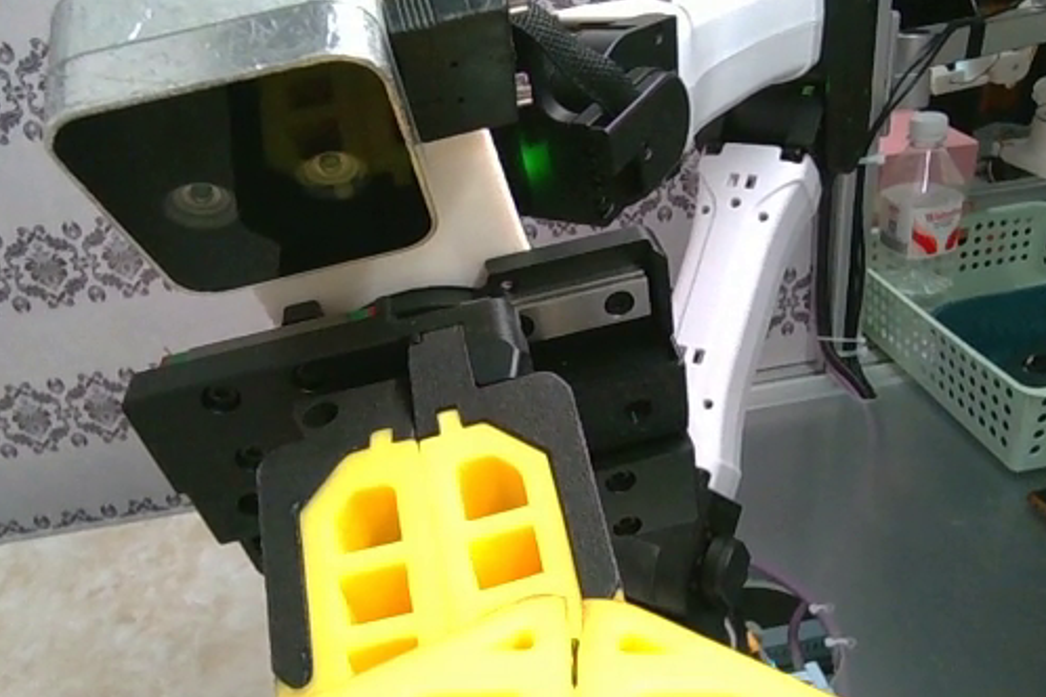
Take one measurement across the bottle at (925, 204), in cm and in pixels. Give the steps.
Actual size: about 7.2 cm
Opposite edges: (879, 204), (963, 204)
Size in the image = 963 - 879 = 84 px
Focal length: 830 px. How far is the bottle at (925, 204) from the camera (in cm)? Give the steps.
Depth = focal length * actual size / size in the image = 830 * 7.2 / 84 = 71.1 cm
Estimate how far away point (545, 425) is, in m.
0.128
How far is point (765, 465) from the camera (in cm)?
67.8
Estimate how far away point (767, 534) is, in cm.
60.7
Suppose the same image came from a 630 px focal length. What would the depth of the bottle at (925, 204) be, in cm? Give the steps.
Depth = focal length * actual size / size in the image = 630 * 7.2 / 84 = 54.0 cm
